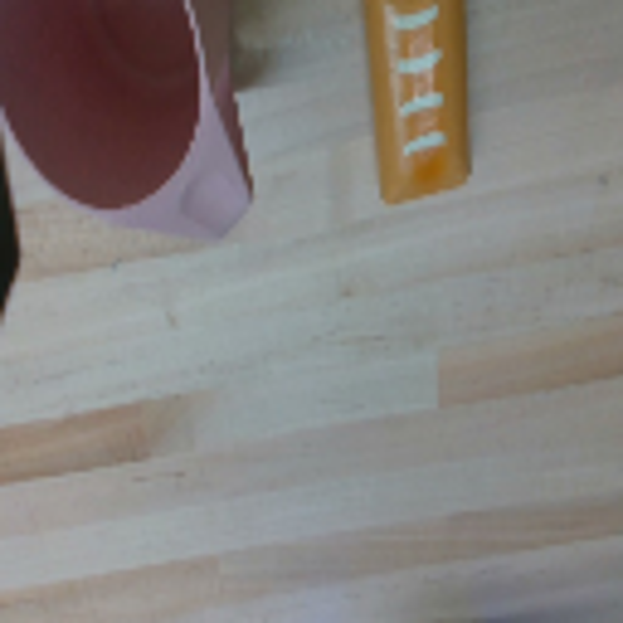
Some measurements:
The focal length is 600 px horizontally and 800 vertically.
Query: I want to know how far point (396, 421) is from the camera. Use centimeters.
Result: 39.7 cm
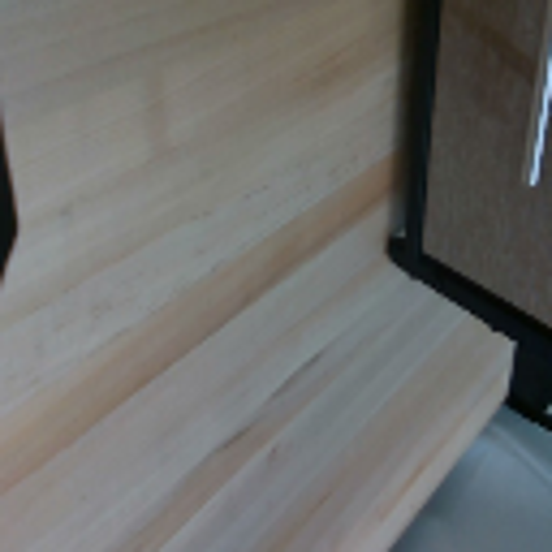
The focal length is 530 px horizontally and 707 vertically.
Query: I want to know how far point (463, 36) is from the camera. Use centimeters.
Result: 38.6 cm
